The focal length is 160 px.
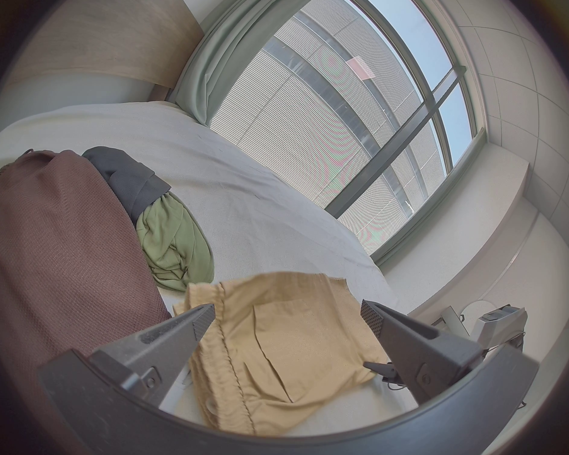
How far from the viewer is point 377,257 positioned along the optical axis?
181.5 centimetres

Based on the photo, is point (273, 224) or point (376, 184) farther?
point (376, 184)

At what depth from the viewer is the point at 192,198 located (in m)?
0.29

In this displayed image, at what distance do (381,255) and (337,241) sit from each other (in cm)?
137.2

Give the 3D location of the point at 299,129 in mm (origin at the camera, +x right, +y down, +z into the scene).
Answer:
(109, -713, 1027)

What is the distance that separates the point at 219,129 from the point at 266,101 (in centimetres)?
36.1

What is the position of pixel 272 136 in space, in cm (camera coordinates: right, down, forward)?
(-8.3, -65.1, 101.7)

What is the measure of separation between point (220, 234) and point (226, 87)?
96.2 cm

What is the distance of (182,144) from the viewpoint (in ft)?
1.35

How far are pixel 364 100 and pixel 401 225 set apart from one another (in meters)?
1.52

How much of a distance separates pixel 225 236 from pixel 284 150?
1.02 meters

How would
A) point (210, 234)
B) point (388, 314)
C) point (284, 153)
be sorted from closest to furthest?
point (388, 314), point (210, 234), point (284, 153)

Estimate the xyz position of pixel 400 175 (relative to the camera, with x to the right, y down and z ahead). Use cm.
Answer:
(119.2, -53.4, 133.3)

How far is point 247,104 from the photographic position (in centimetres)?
84.6

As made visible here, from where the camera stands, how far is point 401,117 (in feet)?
3.49

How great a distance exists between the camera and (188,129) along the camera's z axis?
537 mm

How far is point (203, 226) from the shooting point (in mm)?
265

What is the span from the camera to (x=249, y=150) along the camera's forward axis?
1.05 m

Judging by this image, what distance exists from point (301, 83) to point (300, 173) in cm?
68.3

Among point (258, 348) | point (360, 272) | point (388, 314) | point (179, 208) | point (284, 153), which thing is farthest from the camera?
point (284, 153)

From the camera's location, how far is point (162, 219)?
6.62 inches

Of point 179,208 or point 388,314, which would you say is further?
point 179,208
